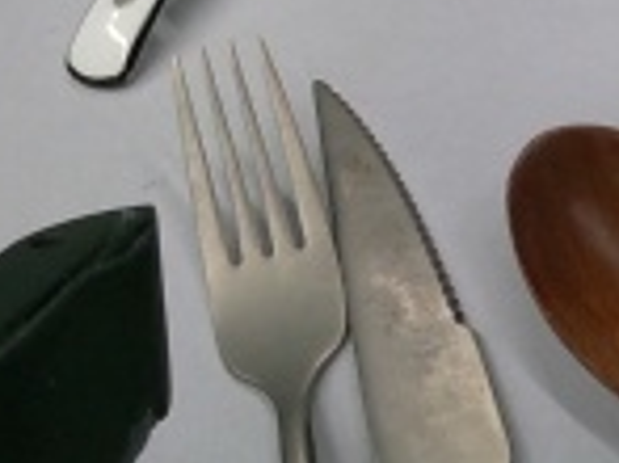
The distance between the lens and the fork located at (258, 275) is 17 cm.
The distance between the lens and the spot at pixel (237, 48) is 21 cm.
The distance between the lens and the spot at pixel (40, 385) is 7 cm.
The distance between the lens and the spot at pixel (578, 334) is 14 cm.
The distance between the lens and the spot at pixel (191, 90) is 21 cm.
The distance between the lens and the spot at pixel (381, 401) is 15 cm.
